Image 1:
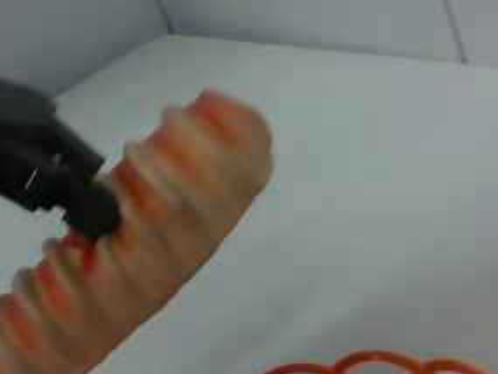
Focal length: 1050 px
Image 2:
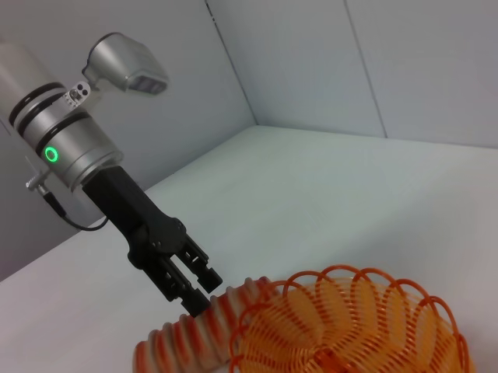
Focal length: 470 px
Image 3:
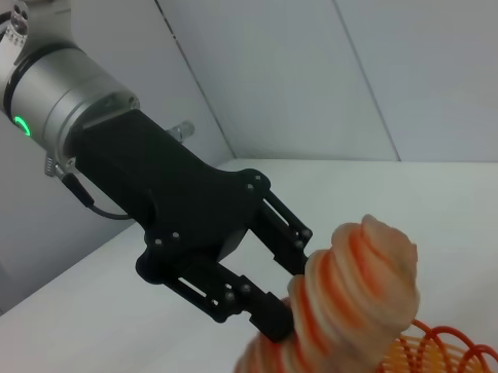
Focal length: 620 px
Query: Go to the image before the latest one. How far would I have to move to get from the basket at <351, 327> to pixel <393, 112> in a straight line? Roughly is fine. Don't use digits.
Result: Thirty-four centimetres
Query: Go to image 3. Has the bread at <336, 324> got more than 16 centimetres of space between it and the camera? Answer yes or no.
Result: Yes
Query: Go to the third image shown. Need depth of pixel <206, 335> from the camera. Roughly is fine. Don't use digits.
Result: Fifty-four centimetres
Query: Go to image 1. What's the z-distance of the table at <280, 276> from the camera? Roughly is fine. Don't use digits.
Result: Fifty-two centimetres
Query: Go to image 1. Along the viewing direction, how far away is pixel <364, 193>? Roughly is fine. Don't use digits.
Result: Fifty-six centimetres
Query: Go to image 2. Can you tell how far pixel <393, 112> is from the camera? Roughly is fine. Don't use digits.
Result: Sixty-one centimetres
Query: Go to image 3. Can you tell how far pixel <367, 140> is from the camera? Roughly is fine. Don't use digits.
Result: Seventy centimetres
